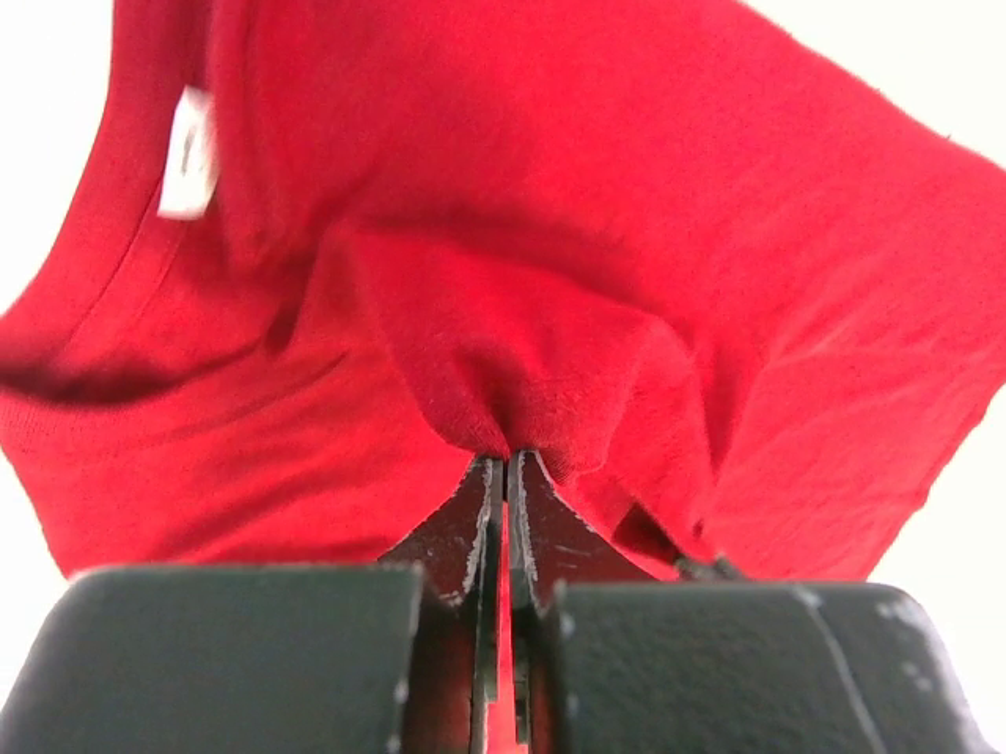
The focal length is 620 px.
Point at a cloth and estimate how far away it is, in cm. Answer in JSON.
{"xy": [626, 239], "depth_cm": 23.7}
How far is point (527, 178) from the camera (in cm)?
20.3
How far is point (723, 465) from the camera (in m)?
0.346
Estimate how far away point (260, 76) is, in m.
0.152
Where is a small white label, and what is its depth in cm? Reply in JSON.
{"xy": [190, 172], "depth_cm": 15.4}
